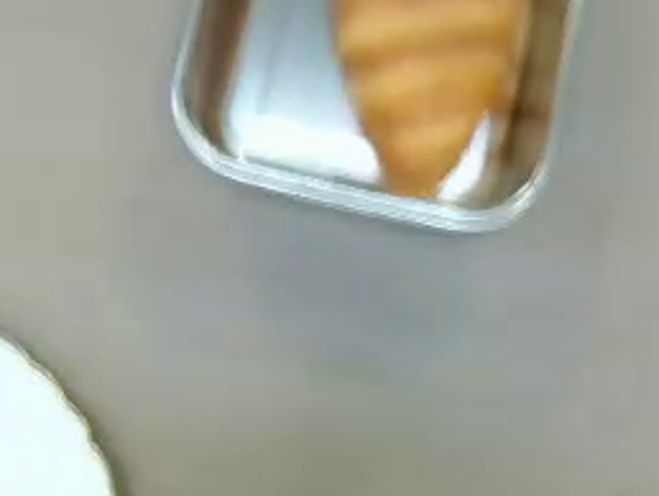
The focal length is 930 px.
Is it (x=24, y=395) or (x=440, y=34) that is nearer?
(x=440, y=34)

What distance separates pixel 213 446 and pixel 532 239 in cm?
14.5

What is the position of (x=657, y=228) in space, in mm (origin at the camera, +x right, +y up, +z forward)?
(131, 9, 352)

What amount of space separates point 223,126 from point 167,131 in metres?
0.023

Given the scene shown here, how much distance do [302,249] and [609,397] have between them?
13.3 cm

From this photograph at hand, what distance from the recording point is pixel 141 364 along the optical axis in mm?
341

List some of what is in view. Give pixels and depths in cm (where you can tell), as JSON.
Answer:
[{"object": "container", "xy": [215, 100]}, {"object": "bread", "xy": [422, 6], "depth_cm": 29.5}]

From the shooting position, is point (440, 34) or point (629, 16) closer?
point (440, 34)

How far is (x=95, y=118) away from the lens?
34.6cm

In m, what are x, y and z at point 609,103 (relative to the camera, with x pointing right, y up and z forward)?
(0.112, 0.058, 0.354)

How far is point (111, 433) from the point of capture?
33.9 cm

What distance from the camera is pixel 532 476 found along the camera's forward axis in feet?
1.130

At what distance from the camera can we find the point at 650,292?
35.1 cm

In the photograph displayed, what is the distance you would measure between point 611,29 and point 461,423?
16.8 centimetres

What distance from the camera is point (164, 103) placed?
347mm

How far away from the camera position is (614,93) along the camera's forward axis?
355mm

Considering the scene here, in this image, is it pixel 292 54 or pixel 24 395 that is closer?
pixel 24 395

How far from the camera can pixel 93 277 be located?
13.48 inches
